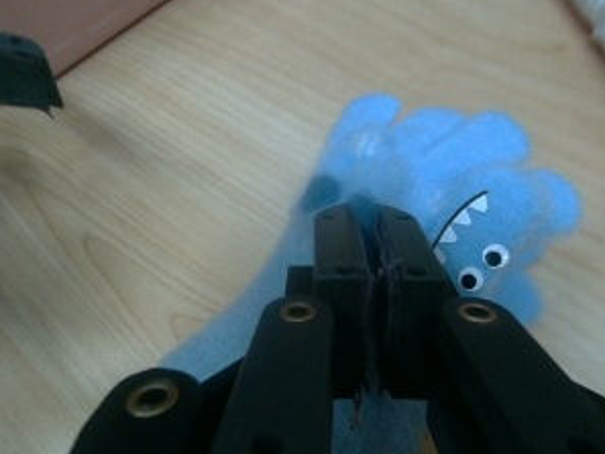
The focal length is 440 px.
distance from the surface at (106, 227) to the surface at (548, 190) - 7.6 inches
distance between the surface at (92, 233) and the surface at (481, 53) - 8.3 inches
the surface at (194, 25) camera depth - 10.4 inches
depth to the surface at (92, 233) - 7.9 inches
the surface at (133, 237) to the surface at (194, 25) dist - 5.6 inches
